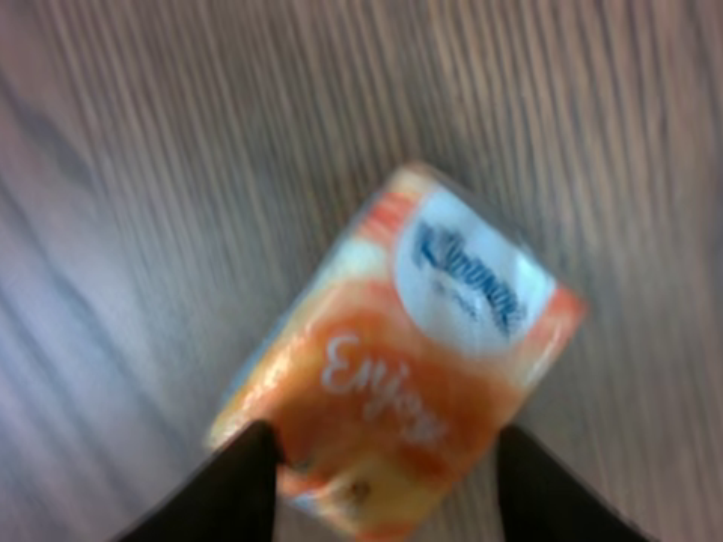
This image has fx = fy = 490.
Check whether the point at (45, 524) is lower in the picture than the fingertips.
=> yes
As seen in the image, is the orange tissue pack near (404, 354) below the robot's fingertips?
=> no
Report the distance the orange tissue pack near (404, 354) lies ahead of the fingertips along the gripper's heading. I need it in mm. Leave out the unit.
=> 8
